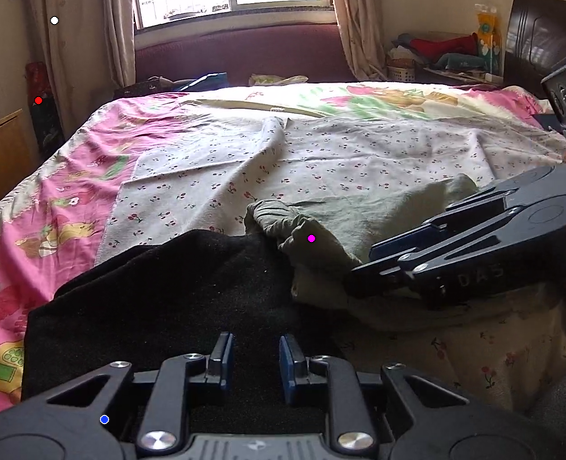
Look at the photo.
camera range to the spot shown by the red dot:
170.6 cm
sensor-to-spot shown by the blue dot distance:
5.8 cm
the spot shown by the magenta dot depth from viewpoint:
19.9 cm
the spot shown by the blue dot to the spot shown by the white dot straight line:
250.6 cm
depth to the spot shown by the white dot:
151.0 cm
